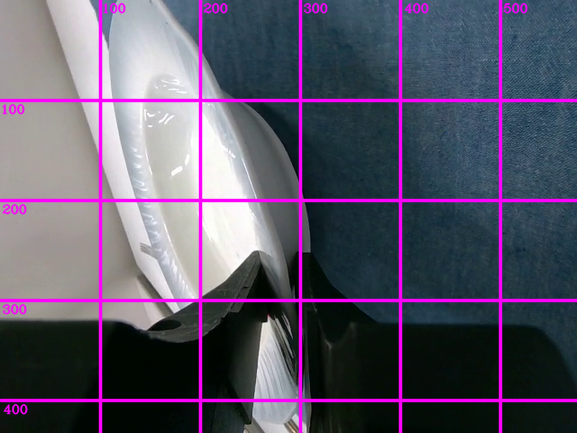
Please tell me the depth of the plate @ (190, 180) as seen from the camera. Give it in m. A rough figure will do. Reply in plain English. The depth is 0.24 m.
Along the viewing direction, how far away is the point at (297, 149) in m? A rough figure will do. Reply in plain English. The point at (297, 149) sits about 0.16 m away.
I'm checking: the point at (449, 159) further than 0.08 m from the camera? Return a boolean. true
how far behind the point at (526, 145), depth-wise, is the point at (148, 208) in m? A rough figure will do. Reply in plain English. Depth difference is 0.17 m.
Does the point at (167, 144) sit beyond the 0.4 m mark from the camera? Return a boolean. false
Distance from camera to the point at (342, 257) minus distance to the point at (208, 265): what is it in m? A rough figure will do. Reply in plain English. Looks like -0.09 m.
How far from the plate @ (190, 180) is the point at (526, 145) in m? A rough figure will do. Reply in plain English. Best guess: 0.20 m.
